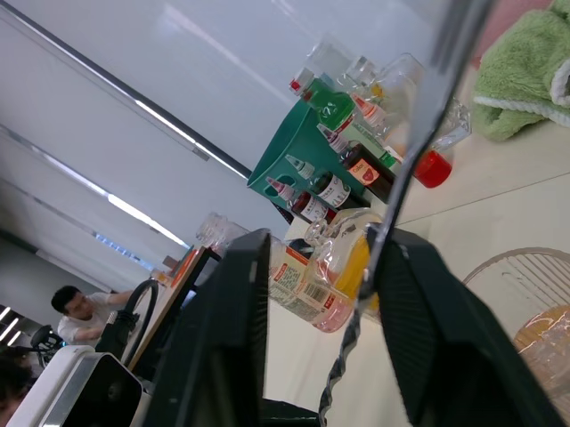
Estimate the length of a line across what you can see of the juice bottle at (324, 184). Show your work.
Real span ≈ 3.7 cm
Edge pixels: (317, 195), (332, 174)
Span in pixels = √((332 − 317)² + (195 − 174)²) = 26 px
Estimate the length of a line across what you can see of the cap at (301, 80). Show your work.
Real span ≈ 3.9 cm
Edge pixels: (292, 90), (311, 71)
Span in pixels = √((311 − 292)² + (90 − 71)²) = 27 px
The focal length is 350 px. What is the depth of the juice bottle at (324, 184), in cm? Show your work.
Distance = focal length × real span ÷ span in pixels = 350 × 3.7 ÷ 26 = 49.8 cm
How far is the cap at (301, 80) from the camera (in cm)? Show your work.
Distance = focal length × real span ÷ span in pixels = 350 × 3.9 ÷ 27 = 50.6 cm
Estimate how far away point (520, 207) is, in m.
0.289
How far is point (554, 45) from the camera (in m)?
0.289
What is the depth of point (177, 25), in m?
1.041
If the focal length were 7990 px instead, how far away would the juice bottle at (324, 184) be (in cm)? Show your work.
Distance = focal length × real span ÷ span in pixels = 7990 × 3.7 ÷ 26 = 1137.0 cm
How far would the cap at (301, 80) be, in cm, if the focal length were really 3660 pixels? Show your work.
Distance = focal length × real span ÷ span in pixels = 3660 × 3.9 ÷ 27 = 528.7 cm
